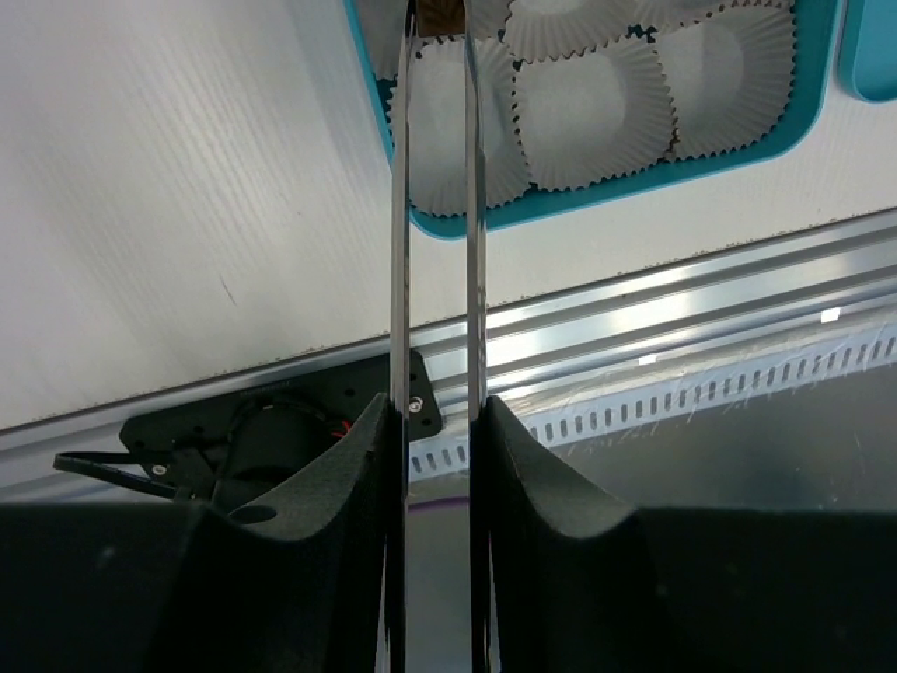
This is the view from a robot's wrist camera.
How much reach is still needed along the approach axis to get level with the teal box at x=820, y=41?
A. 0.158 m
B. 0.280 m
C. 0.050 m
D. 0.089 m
A. 0.158 m
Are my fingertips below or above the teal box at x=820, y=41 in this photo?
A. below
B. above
A. below
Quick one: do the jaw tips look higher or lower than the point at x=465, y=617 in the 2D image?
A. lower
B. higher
B. higher
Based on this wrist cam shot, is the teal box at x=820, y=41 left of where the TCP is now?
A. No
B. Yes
A. No
